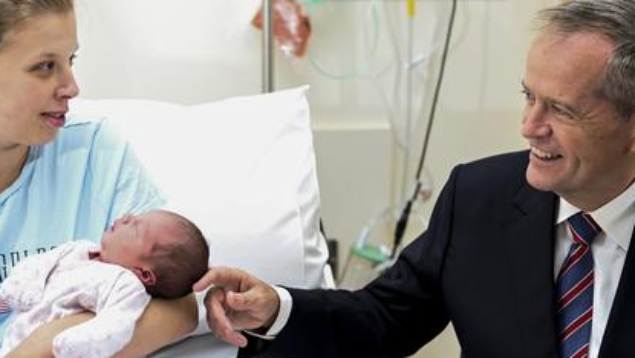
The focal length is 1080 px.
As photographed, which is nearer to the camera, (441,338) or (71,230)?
(71,230)

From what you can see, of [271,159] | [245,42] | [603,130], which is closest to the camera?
[603,130]

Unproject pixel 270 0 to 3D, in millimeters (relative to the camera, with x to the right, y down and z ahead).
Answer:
(-106, -395, 2403)

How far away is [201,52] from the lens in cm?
253

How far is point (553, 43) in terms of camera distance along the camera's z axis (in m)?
1.56

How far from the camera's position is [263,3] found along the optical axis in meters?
2.40

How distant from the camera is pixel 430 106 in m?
2.69

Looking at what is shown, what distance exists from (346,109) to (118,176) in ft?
3.18

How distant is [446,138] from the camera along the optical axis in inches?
107

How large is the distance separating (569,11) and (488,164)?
326 mm

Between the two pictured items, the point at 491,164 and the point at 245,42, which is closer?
the point at 491,164

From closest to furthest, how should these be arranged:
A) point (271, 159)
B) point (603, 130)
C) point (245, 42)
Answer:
1. point (603, 130)
2. point (271, 159)
3. point (245, 42)

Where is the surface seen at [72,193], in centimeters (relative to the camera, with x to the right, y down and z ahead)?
(-40, 2, 175)

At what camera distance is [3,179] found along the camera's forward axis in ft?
5.66

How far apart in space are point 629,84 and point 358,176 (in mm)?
1172

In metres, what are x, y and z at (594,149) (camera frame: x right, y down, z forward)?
(0.40, -0.04, 1.56)

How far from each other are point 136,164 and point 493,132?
3.97ft

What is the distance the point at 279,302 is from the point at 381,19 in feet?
3.46

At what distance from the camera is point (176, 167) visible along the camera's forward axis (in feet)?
6.83

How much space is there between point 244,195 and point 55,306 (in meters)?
0.60

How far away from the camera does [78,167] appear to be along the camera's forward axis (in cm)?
176

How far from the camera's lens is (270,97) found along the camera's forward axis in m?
2.23

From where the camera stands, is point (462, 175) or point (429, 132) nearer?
point (462, 175)
